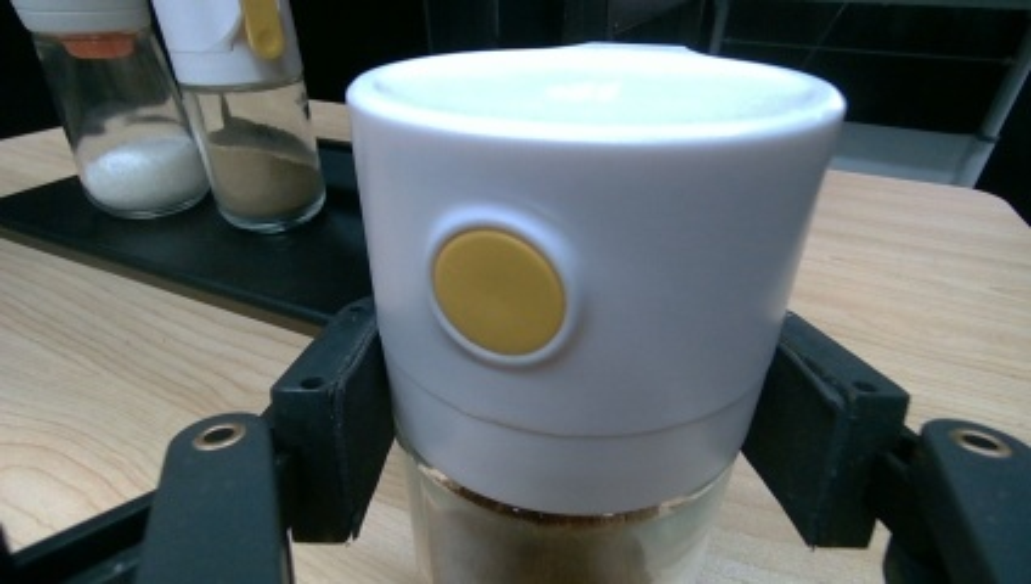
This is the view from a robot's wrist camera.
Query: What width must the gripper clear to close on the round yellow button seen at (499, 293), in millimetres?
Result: roughly 12 mm
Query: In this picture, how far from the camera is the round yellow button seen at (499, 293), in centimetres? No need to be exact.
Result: I'd say 4 cm.
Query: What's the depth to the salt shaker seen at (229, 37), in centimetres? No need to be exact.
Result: 24 cm from the camera.
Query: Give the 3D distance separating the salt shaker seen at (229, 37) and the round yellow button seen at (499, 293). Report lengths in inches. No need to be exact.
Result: 10 in
